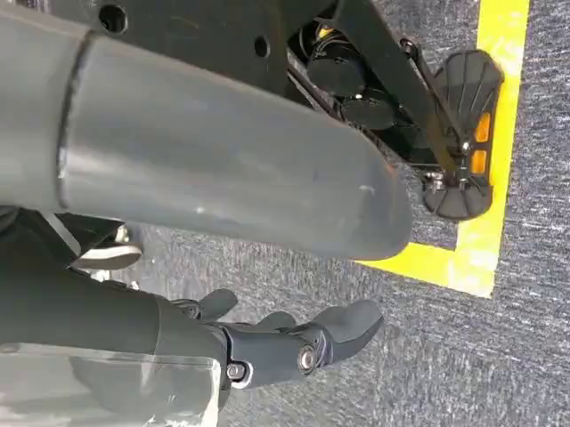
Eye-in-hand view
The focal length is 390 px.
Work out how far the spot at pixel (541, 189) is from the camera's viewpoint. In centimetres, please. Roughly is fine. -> 34
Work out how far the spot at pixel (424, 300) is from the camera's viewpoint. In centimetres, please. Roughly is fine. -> 42
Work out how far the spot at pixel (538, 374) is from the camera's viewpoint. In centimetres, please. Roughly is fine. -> 34
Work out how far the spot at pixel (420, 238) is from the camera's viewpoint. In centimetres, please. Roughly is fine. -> 42
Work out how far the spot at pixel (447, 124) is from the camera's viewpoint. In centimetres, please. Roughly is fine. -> 34
